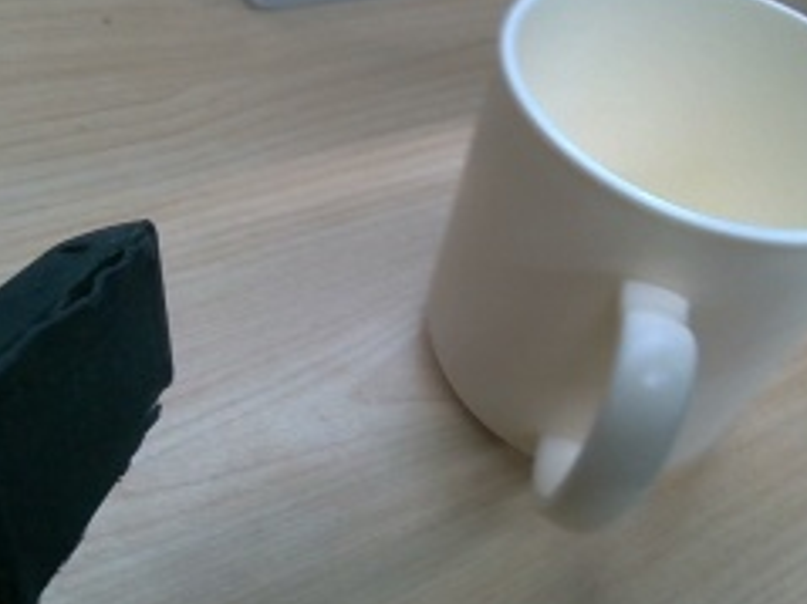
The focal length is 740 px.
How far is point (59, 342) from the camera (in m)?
0.07
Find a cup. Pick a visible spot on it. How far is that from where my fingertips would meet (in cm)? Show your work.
Where the fingertips would meet: pixel (481, 258), depth ≈ 11.4 cm
Cup: pixel (693, 133), depth ≈ 18.9 cm
Forward = object depth − fingertip depth = 18.9 − 11.4 = 7.5 cm
Right of the fingertips ≈ 6.1 cm
Down from the fingertips ≈ -2.7 cm
Distance = √(forward² + right² + down²) = √(7.5² + 6.1² + (-2.7)²) = 10.0 cm
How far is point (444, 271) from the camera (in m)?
0.18
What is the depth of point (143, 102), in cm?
24.7
